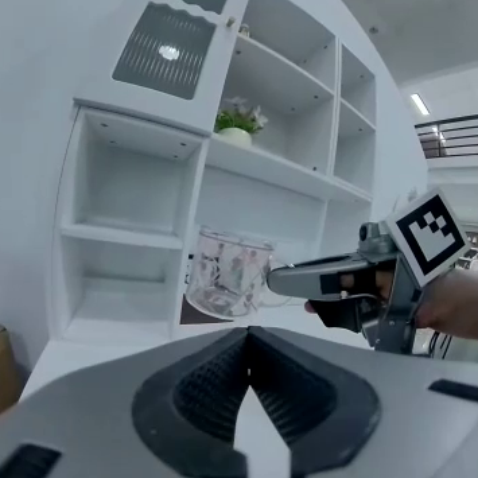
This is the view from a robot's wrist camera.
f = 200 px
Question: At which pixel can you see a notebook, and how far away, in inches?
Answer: This photo doesn't show any notebook.

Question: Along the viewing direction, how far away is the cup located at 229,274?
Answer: 7.6 inches

